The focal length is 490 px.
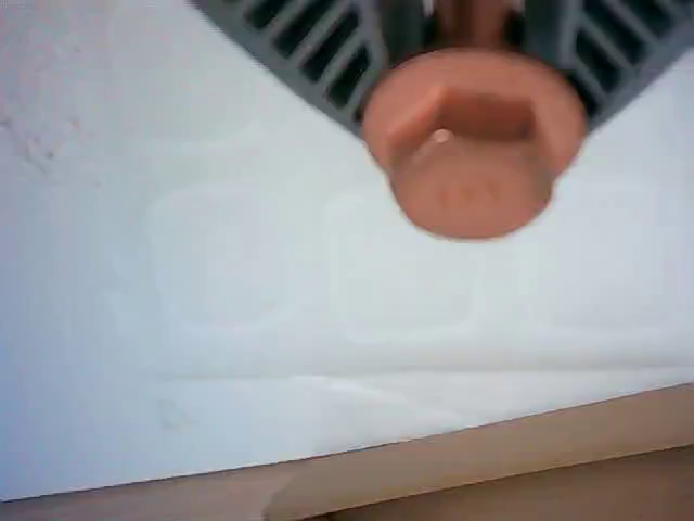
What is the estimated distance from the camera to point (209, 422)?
0.294 meters

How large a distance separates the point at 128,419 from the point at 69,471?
41 mm

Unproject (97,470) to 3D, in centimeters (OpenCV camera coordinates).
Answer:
(-14.2, 11.9, 27.9)

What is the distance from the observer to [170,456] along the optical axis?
0.935ft

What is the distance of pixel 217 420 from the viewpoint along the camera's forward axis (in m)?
0.295

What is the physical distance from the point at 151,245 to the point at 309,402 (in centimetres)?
13.9

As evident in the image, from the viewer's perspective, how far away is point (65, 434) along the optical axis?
0.929ft

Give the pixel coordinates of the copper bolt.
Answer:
(473, 153)

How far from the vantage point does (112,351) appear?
0.963 ft

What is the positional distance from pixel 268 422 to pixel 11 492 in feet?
0.478

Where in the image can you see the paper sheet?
[217,270]

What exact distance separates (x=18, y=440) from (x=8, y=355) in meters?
0.049

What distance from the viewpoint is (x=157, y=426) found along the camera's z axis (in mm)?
289

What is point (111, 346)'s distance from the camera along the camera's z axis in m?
0.294

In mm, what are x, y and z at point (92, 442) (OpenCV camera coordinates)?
(-146, 105, 283)

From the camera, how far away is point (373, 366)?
0.311 metres
